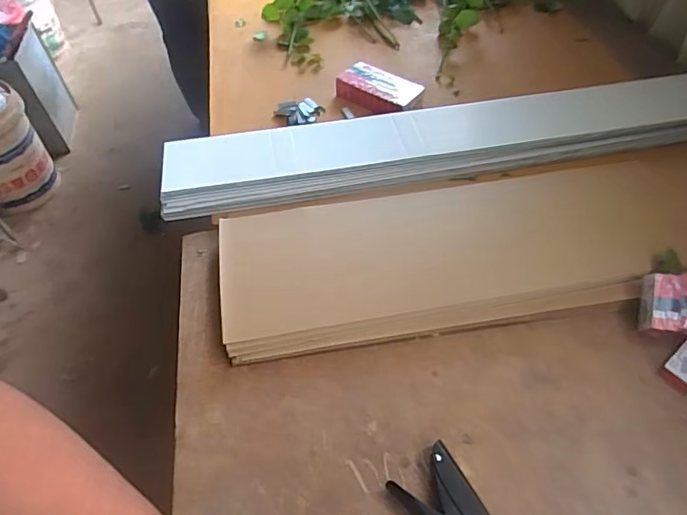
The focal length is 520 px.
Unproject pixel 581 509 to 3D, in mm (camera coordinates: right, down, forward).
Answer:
(240, 254, 523)

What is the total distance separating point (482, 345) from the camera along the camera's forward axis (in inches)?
25.30

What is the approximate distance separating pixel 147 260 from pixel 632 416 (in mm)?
1411

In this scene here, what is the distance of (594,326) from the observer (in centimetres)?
64.6

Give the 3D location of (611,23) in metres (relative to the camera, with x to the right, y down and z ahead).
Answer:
(0.591, -0.516, 1.140)

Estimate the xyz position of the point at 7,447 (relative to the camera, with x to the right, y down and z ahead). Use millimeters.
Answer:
(-193, 109, 309)

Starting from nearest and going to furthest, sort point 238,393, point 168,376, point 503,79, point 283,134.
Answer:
point 238,393 → point 283,134 → point 503,79 → point 168,376

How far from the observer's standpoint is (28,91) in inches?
68.41

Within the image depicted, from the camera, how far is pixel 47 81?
175.9cm

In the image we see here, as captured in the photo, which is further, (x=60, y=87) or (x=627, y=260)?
(x=60, y=87)

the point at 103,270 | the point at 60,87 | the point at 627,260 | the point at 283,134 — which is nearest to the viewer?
the point at 627,260

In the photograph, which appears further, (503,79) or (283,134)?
(503,79)

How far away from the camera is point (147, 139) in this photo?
1.969 m

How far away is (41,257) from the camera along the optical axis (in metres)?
1.669

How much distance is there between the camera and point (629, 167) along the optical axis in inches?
31.81

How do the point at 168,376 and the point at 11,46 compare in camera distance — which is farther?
the point at 11,46

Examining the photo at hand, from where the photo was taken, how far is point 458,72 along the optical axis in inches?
40.00

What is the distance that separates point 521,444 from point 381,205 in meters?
0.371

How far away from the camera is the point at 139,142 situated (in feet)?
6.387

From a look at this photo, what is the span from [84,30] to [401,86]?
6.919ft

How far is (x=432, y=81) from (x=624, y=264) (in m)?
0.521

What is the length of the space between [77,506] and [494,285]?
508 mm

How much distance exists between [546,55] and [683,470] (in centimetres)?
83.0
